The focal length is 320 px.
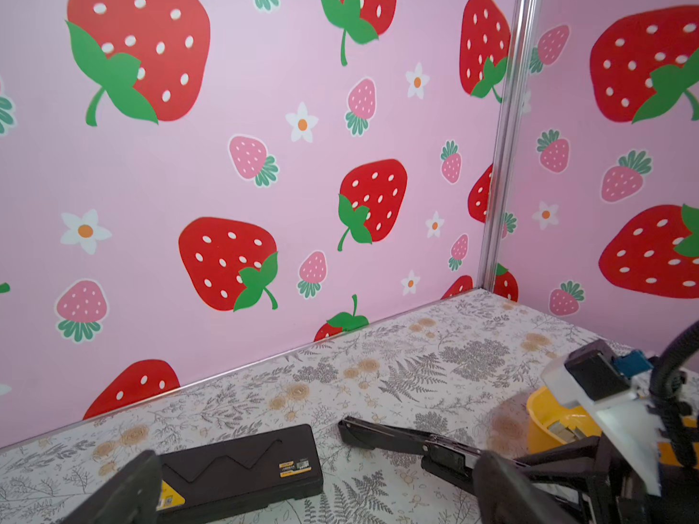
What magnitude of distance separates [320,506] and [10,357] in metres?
0.499

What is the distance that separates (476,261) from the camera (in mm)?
970

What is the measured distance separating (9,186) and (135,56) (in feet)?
0.786

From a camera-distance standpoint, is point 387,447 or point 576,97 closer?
point 387,447

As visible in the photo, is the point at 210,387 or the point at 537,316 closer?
the point at 210,387

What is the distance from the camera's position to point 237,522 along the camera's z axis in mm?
343

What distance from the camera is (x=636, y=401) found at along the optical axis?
0.803 ft

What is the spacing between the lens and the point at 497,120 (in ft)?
2.840

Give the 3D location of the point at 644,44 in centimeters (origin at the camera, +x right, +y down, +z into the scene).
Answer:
(51.7, -35.9, 64.8)

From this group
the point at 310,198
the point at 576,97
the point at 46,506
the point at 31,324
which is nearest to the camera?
the point at 46,506

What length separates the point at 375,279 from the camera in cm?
78.0

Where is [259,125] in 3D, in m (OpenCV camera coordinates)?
(-0.159, -0.220, 0.557)

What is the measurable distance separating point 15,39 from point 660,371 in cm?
71.6

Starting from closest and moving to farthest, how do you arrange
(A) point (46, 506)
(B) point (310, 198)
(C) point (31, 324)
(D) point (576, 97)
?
1. (A) point (46, 506)
2. (C) point (31, 324)
3. (B) point (310, 198)
4. (D) point (576, 97)

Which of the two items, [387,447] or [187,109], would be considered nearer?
[387,447]

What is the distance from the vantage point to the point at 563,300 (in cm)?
83.2

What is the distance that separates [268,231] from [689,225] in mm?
758

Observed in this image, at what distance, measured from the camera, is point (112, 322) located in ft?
1.620

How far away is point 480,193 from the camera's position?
2.973ft

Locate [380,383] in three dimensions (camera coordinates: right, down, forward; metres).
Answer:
(0.053, 0.205, 0.569)

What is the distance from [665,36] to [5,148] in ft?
3.390

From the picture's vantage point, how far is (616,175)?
709mm

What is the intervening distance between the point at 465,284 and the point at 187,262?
75.5cm
